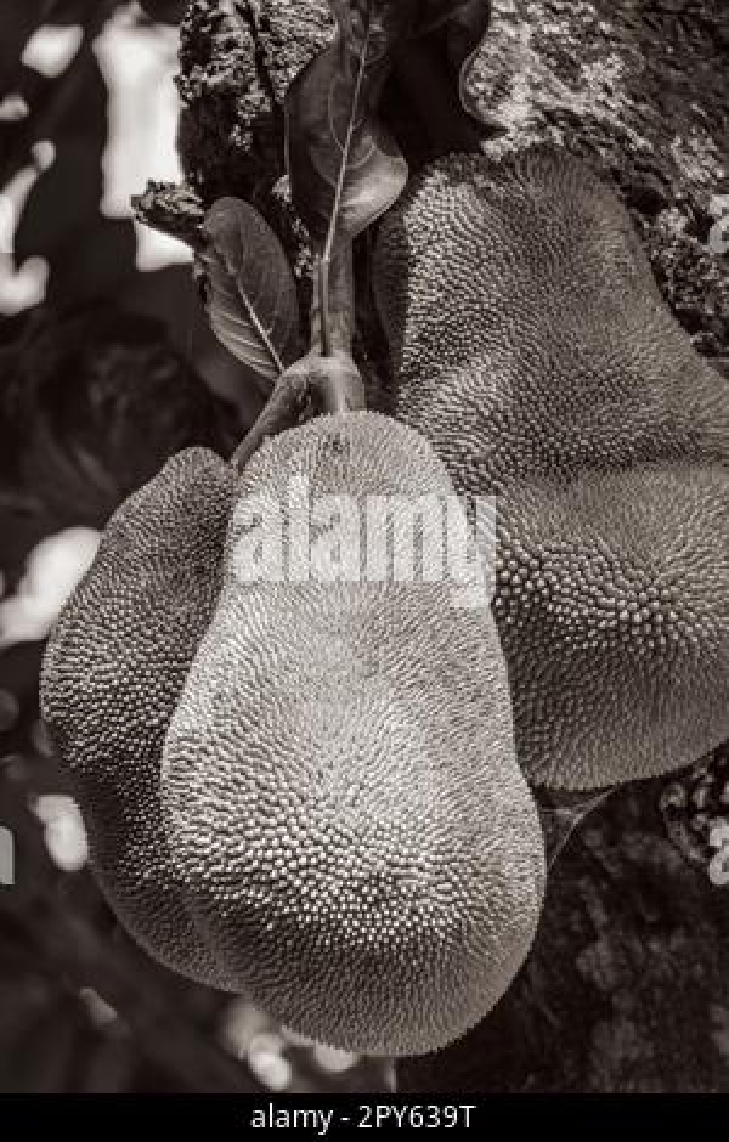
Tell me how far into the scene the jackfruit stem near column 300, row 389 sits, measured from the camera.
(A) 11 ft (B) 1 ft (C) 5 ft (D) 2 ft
C
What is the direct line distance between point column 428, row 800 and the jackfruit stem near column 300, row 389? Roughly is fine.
1 ft
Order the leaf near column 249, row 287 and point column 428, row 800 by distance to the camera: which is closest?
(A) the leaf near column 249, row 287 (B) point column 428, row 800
B
